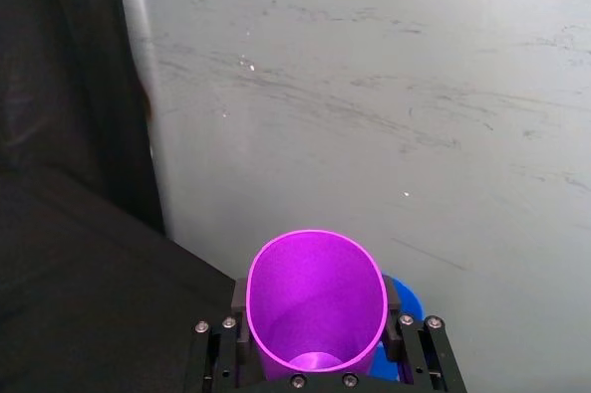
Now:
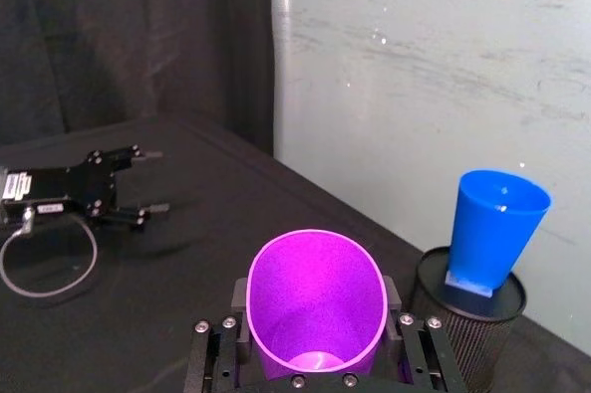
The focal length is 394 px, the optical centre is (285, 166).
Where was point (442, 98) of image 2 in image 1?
[319, 127]
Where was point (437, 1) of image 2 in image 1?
[299, 25]
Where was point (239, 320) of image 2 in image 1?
on the gripper
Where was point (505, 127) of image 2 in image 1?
[385, 156]
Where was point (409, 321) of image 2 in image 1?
on the gripper
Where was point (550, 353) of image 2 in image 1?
out of view
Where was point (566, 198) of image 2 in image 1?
[450, 224]
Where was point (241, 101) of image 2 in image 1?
[107, 143]
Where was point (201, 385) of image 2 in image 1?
on the gripper
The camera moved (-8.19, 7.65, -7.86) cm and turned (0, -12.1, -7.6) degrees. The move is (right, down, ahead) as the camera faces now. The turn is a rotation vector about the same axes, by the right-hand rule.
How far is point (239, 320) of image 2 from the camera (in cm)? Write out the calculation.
Match in image 1: it moves with the camera, so can't triangulate
Depth: about 14.1 cm
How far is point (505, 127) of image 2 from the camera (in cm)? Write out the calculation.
Match in image 1: (385, 156)
Lens distortion: small
With the camera's turn undone = (385, 156) rotated by (0, 12.1, 7.6) degrees = (480, 175)
Shift in y = 175 - 127 = 48 px
Pixels from centre = 175 - 166 = 9 px
Depth = (focal length * move down - pixels from centre * move ahead) / shift = (394 * 7.65 - 9 * (-7.86)) / 48 = (3014.1 - (-70.74)) / 48 = 3084.84 / 48 = 64.3 cm
